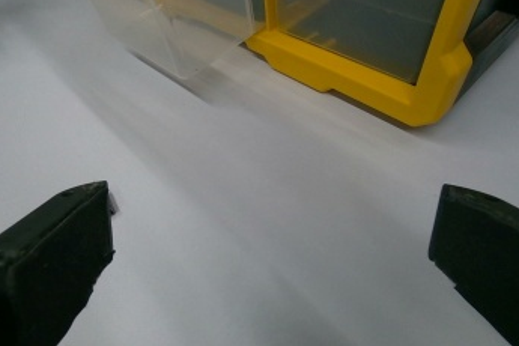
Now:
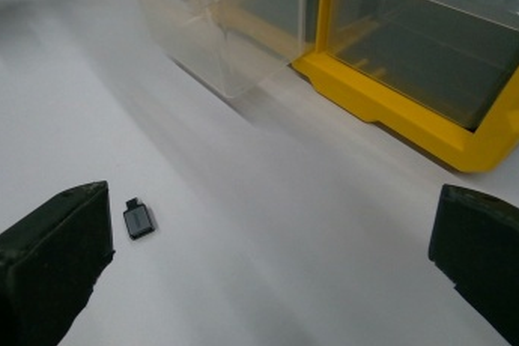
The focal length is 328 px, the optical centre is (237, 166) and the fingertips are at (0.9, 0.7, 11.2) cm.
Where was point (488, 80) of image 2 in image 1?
[422, 35]
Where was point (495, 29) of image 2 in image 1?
out of view
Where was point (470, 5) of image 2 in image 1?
out of view
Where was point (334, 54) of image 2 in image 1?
[286, 30]
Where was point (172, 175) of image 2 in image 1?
[138, 165]
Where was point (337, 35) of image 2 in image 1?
[286, 11]
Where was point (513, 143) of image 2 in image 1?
[453, 88]
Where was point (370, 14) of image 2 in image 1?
out of view
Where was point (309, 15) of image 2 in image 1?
out of view
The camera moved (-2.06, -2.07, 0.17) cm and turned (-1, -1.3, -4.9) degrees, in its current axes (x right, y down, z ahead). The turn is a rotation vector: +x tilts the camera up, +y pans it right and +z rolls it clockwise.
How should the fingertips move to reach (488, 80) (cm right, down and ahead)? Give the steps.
Match in image 1: (422, 35)
Lens distortion: small
Corrected for the turn = (422, 35) rotated by (1, 1.3, 4.9) degrees = (444, 43)
Parallax in x = 444 - 488 = -44 px
Pixels from centre = 444 - 237 = 207 px
Depth = (focal length * move right - pixels from centre * move ahead) / parallax = (328 * (-2.06) - 207 * 0.17) / (-44) = (-675.68 - 35.19) / (-44) = -710.87 / (-44) = 16.2 cm
Right of the camera = (x - centre x) * depth / focal length = (488 - 237) * 16.2 / 328 = 12.4 cm
Down from the camera = (y - centre y) * depth / focal length = (80 - 166) * 16.2 / 328 = -4.2 cm
Offset = (right, down, depth) - fingertips = (12.4, -4.2, 16.2) - (0.9, 0.7, 11.2) = (11.5, -4.9, 5.0) cm
Would closing now pinch that exact spot? no
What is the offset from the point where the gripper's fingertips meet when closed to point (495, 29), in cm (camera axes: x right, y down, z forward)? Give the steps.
Match in image 1: out of view, so can't triangulate
Depth ~ 14.2 cm
Right of the camera = (x - centre x) * depth / focal length = (495 - 237) * 14.2 / 328 = 11.2 cm
Down from the camera = (y - centre y) * depth / focal length = (29 - 166) * 14.2 / 328 = -5.9 cm
Offset = (right, down, depth) - fingertips = (11.2, -5.9, 14.2) - (0.9, 0.7, 11.2) = (10.3, -6.6, 3.0) cm
Would closing now pinch that exact spot? no
